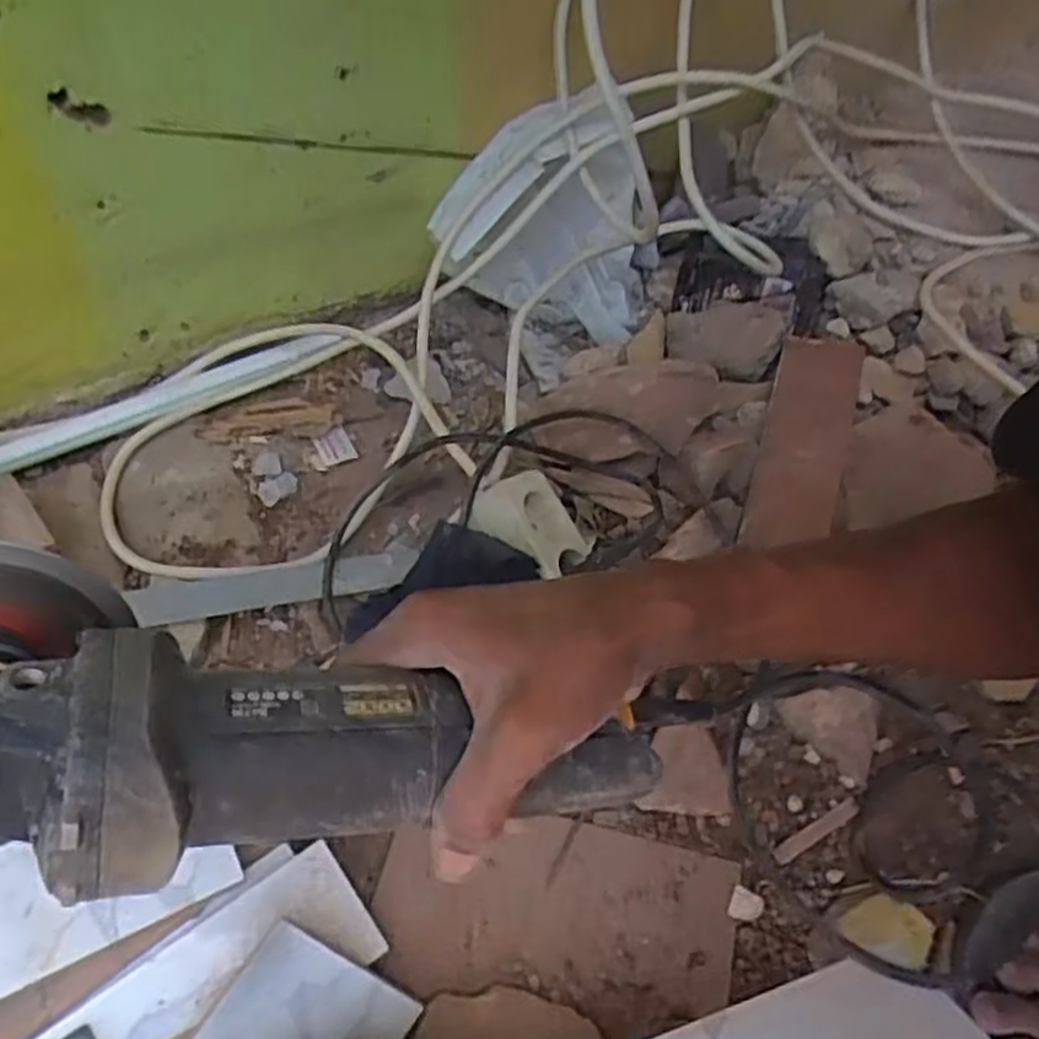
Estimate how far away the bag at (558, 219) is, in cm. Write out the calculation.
Opposite edges: (602, 104), (602, 343)
True span ~ 19.2 cm
Apparent span = 343 - 104 = 239 px
Focal length ~ 870 px
Depth = focal length * true span / apparent span = 870 * 19.2 / 239 = 69.9 cm
